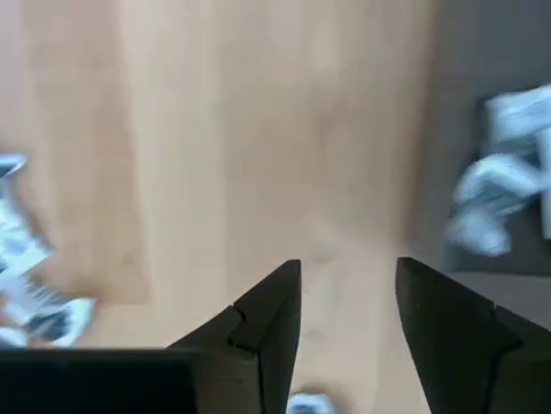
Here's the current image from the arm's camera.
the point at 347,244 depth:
20.2 cm
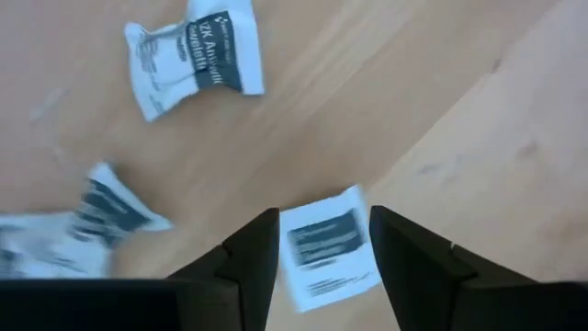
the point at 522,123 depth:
15.8 cm
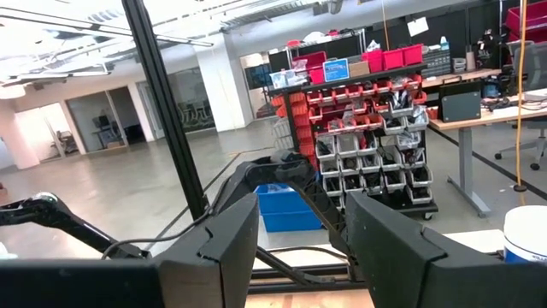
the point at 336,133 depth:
224.7 cm
